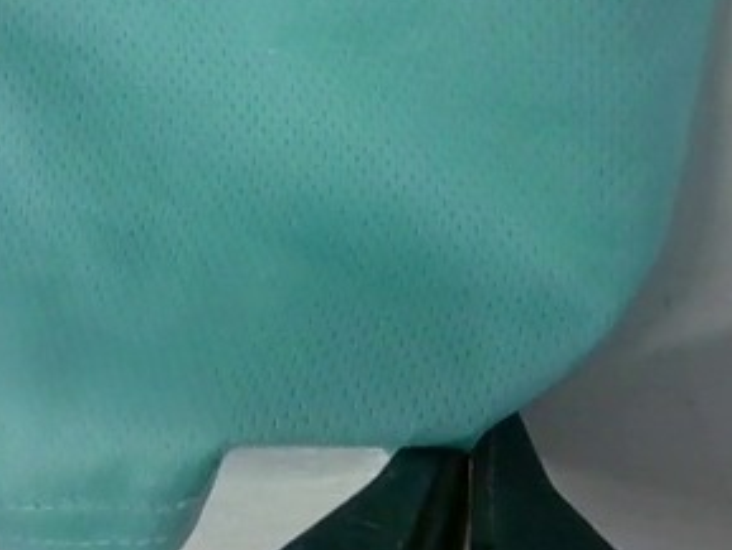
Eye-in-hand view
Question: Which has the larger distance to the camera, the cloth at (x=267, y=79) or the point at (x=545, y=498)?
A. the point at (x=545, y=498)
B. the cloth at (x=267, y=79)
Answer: B

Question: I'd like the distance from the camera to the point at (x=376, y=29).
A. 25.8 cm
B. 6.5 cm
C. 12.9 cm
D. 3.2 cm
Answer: C

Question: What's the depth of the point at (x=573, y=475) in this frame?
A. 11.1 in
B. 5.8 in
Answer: B

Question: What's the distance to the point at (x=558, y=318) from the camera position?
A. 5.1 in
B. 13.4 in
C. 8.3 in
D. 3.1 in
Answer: A

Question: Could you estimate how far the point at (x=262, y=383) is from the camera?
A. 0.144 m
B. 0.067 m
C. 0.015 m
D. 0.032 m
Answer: A

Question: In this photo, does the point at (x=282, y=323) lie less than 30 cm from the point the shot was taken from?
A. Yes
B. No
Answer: A

